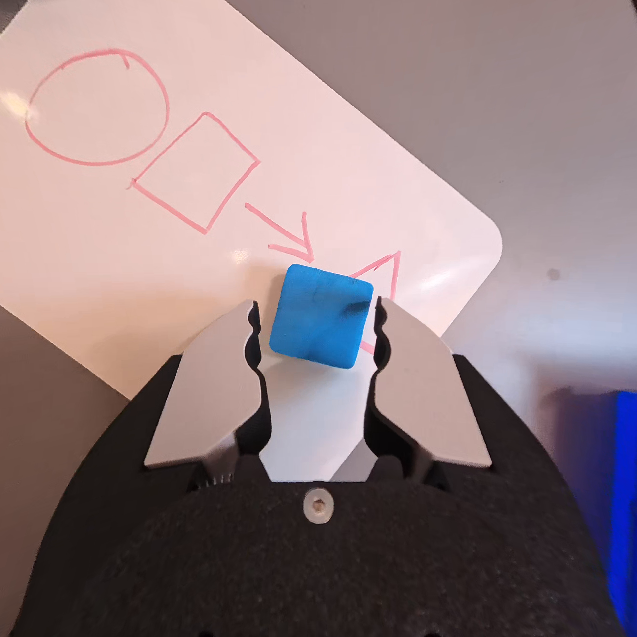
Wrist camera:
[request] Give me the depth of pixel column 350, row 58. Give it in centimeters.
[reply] about 16.8cm
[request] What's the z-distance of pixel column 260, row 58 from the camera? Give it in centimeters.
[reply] about 16.6cm
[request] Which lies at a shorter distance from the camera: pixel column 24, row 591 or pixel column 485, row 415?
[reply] pixel column 485, row 415
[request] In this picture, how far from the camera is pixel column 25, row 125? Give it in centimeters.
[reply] about 16.2cm
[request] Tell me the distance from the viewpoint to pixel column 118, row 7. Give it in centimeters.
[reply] about 16.3cm
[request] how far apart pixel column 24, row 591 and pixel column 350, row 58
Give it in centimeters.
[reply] about 39.2cm
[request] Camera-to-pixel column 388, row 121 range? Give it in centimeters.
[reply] about 17.0cm
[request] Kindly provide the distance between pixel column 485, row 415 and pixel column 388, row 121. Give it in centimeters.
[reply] about 18.0cm
